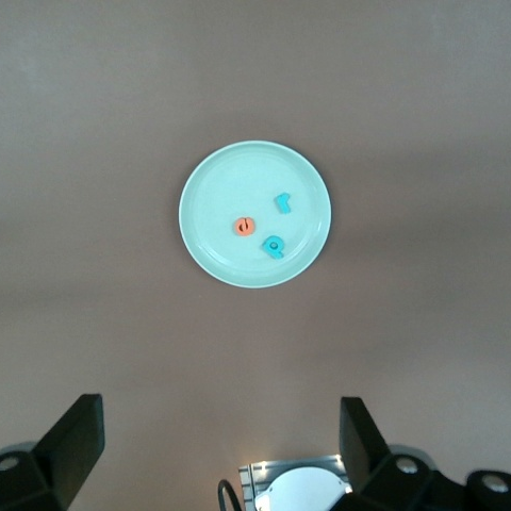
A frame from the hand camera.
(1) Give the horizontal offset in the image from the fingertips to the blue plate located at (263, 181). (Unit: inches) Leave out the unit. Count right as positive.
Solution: 1.1
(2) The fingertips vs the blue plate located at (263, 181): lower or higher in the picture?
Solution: lower
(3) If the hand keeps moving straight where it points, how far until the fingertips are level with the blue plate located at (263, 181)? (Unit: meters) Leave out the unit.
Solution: 0.395
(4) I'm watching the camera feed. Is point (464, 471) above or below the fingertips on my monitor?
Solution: below
